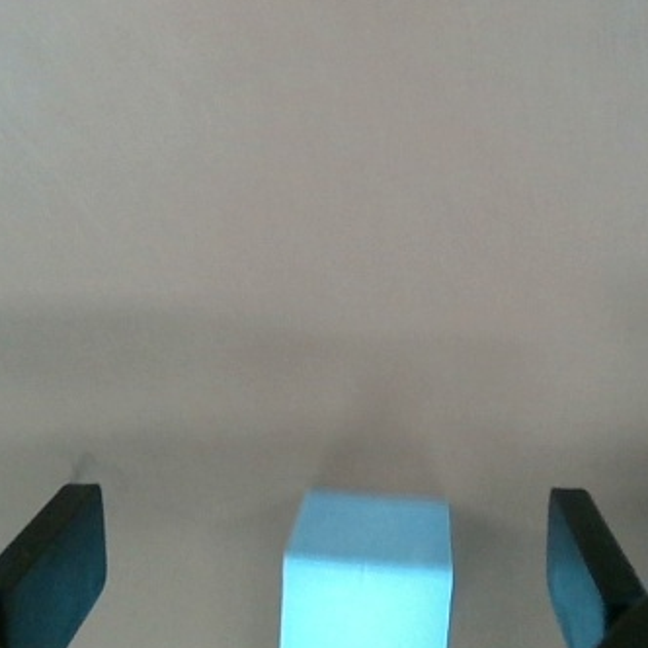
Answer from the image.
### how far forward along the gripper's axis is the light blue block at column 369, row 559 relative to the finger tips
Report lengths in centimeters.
10.1

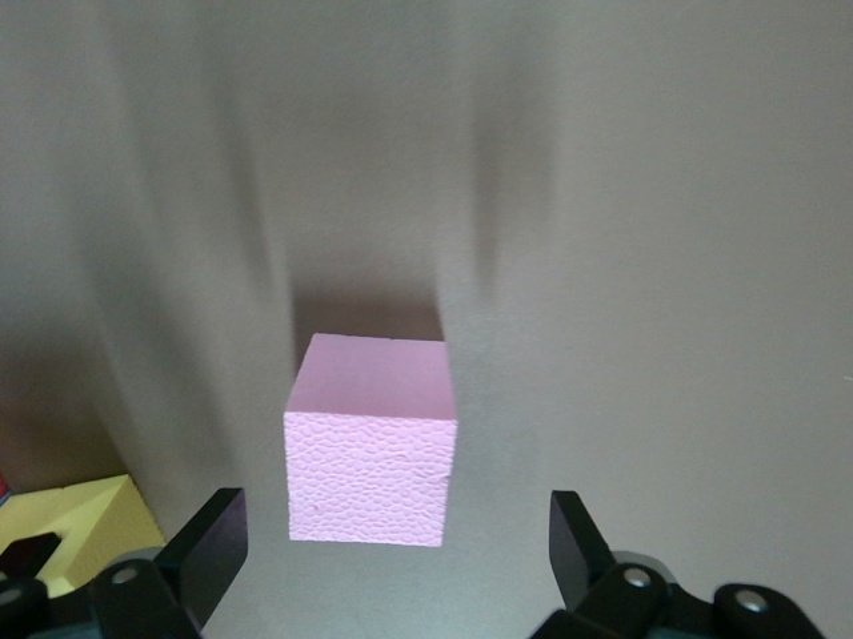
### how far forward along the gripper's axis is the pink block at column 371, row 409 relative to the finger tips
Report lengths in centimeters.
2.2

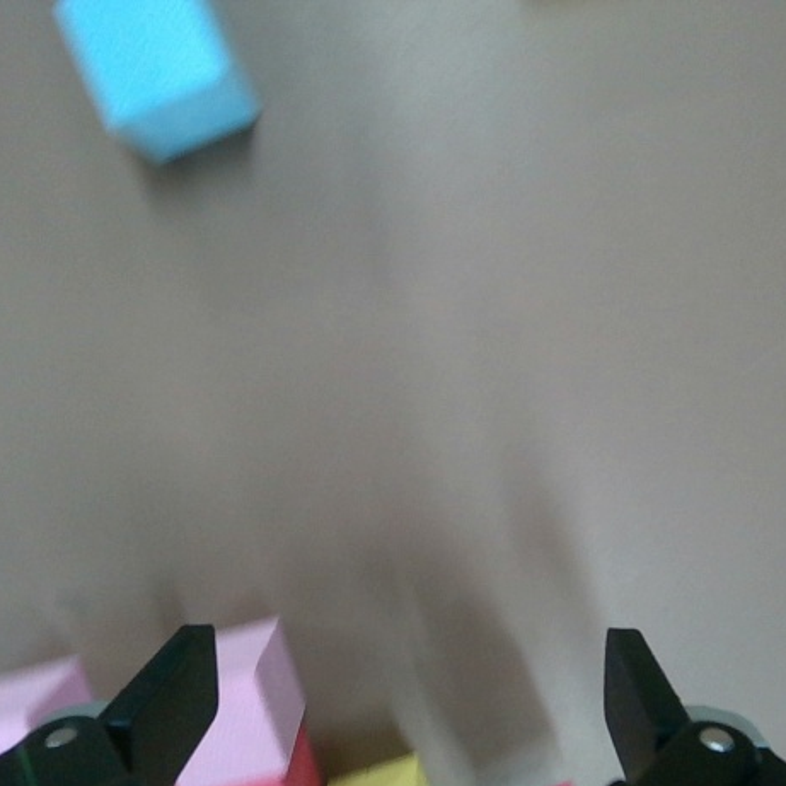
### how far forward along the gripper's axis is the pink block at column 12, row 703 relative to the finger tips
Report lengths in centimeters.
19.8

